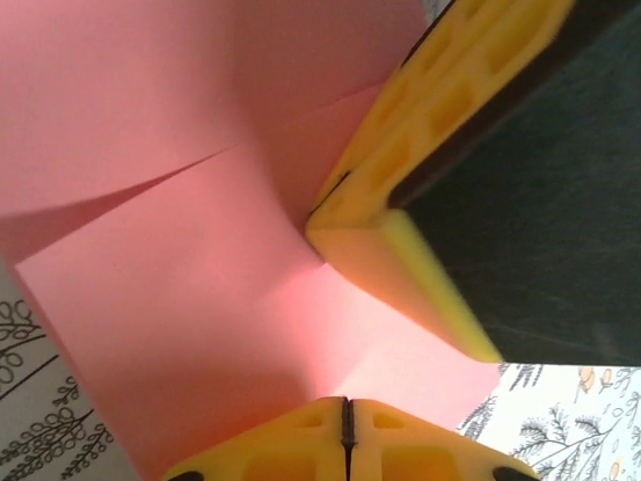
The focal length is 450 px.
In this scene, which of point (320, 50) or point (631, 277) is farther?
point (320, 50)

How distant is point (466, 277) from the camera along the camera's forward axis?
0.196ft

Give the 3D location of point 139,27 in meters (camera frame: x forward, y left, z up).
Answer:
(0.074, 0.029, 0.034)

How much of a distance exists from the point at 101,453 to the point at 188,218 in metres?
0.043

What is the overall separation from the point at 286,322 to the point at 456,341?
3.6 cm

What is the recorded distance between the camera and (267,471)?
2.79 inches

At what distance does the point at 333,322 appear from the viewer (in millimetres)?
99

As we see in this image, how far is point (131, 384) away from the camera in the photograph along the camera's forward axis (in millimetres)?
75

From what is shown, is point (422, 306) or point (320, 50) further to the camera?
point (320, 50)

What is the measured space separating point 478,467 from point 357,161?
0.053 meters

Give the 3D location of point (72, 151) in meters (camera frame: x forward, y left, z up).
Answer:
(0.070, 0.037, 0.013)

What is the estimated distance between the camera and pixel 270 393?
91mm

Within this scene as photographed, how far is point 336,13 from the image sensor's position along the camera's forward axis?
0.094 metres

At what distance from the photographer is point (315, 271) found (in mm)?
95

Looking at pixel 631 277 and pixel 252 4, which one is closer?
pixel 631 277

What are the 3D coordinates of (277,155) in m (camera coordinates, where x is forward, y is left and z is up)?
(0.089, 0.008, 0.016)

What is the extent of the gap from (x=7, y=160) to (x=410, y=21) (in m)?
0.085

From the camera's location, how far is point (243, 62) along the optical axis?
8.4 centimetres

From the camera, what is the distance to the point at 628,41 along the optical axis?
3.7 cm

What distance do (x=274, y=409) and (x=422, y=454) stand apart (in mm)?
34

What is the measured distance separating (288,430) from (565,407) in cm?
14.0
